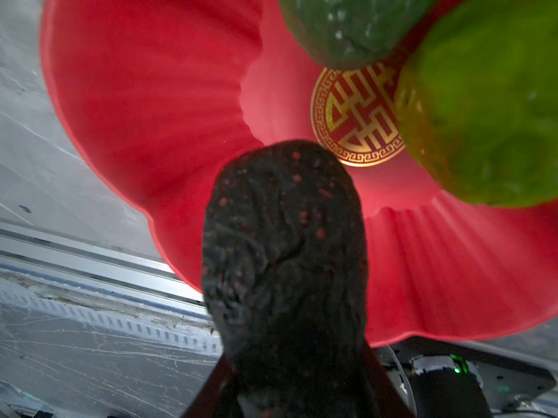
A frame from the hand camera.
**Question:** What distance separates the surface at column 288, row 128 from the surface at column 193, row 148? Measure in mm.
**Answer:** 54 mm

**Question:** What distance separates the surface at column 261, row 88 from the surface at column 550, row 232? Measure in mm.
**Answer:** 160 mm

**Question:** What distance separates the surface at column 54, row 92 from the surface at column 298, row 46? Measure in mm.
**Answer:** 101 mm

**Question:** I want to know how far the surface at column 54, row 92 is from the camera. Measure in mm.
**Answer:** 93 mm

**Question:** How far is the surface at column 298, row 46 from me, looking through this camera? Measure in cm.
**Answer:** 11.1 cm

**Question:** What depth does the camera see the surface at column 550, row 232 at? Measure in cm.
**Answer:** 10.7 cm

